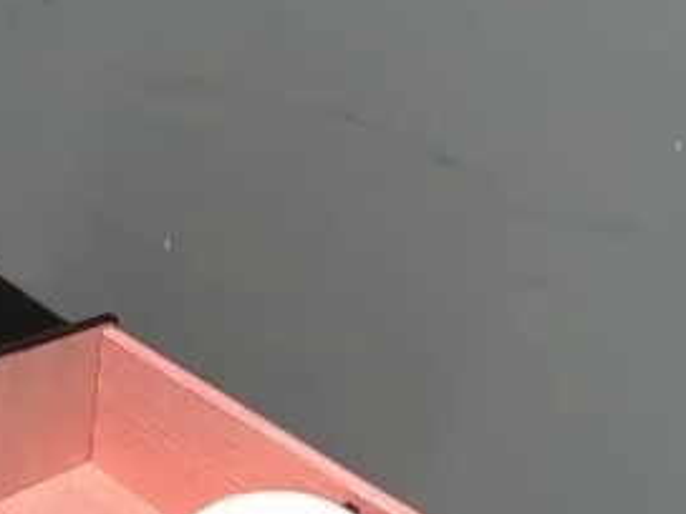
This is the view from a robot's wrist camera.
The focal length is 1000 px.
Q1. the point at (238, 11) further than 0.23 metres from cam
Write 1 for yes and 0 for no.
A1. 1

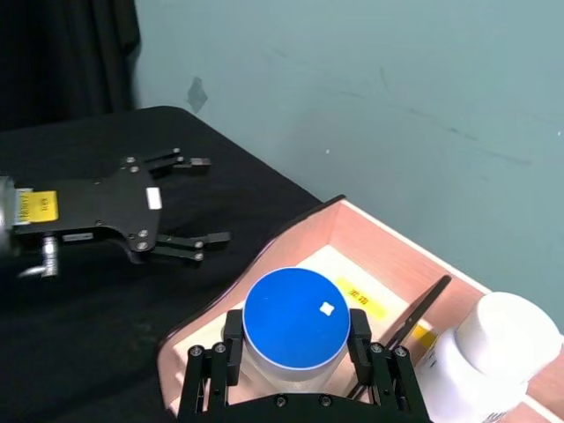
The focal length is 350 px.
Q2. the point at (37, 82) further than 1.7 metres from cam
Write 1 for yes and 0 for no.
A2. 0

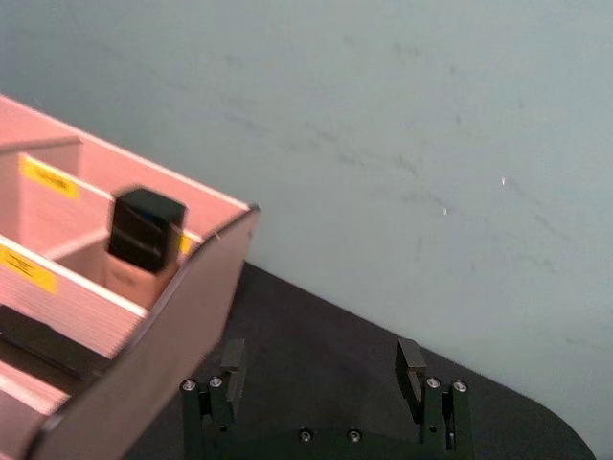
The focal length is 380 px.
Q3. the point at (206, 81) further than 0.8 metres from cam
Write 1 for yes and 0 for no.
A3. 0

